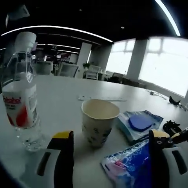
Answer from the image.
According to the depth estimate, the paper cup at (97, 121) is 0.109 m from the camera.
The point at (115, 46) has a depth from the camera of 3.934 m.
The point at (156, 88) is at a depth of 1.922 m.
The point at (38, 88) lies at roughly 0.380 m from the camera.
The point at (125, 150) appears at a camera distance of 0.131 m.
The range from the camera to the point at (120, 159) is 0.109 m.
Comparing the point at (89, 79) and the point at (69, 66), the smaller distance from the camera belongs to the point at (89, 79).
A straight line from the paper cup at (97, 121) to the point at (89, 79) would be 0.851 m long.
